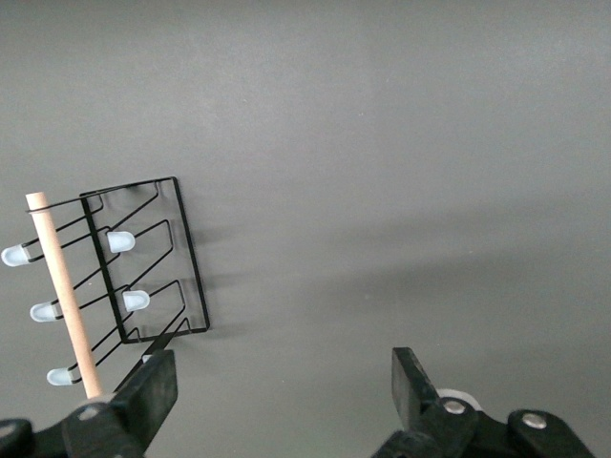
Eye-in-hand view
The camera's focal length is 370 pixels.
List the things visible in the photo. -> A black wire rack with white-tipped prongs, a light wooden rod and black gripper parts are in front of a plain grey surface.
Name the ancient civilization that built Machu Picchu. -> Machu Picchu was built by the Inca civilization.
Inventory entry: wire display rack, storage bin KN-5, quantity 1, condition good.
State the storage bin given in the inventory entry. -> KN-5
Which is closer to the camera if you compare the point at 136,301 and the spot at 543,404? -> point at 136,301
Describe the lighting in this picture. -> Dim and soft, with faint shadows
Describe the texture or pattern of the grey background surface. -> Plain and mostly smooth, no obvious pattern
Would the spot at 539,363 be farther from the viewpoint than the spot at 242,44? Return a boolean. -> True
